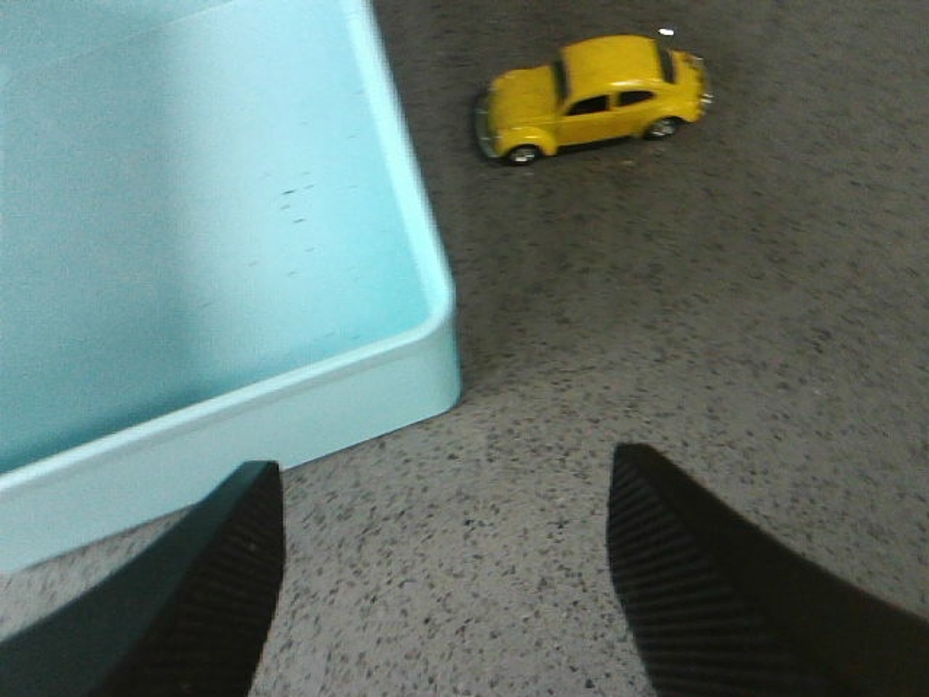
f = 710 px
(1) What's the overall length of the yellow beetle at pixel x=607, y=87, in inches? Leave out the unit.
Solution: 4.6
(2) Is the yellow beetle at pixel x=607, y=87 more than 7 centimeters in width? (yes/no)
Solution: no
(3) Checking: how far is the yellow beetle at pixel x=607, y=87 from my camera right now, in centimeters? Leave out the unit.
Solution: 33.0
